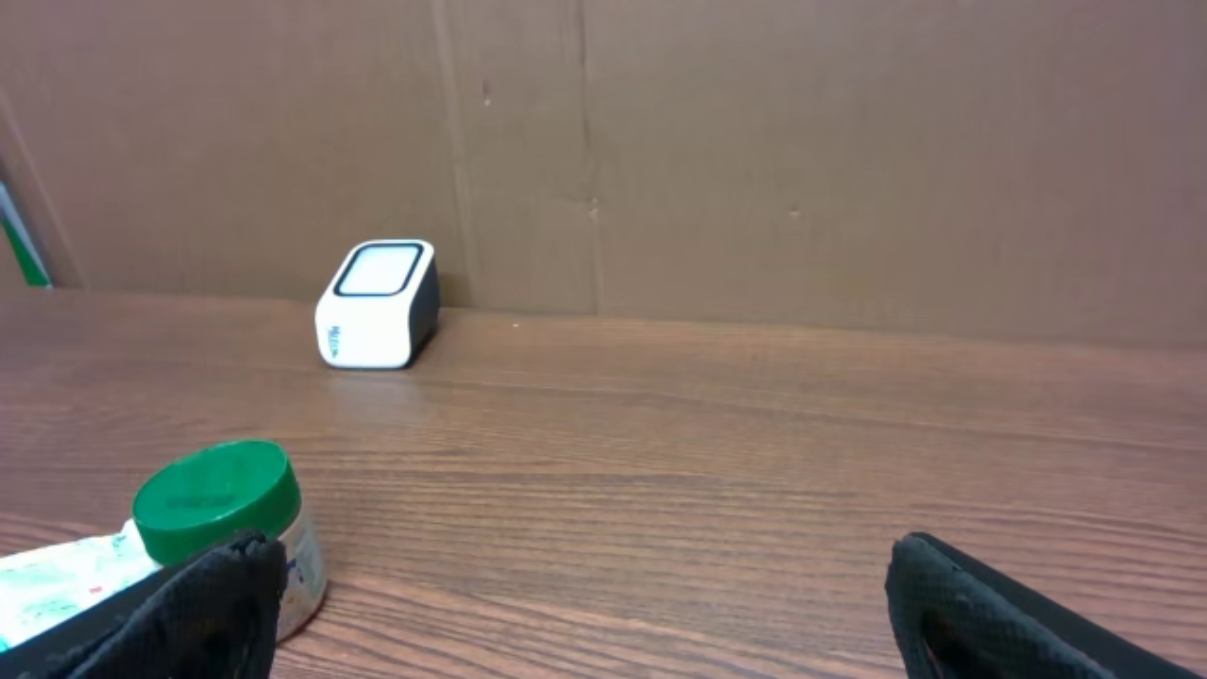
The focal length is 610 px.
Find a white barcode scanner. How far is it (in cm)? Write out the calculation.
Pixel: (380, 304)
Edge pixels: (319, 304), (438, 304)
Span in pixels = 438 − 319 = 119 px
Real span ≈ 11.0 cm
Distance = focal length × real span ÷ span in pixels = 610 × 11.0 ÷ 119 = 56.4 cm
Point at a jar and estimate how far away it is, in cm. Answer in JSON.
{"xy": [223, 491], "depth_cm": 27.9}
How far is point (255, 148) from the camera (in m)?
0.693
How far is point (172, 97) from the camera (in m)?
0.697
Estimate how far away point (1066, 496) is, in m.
0.370
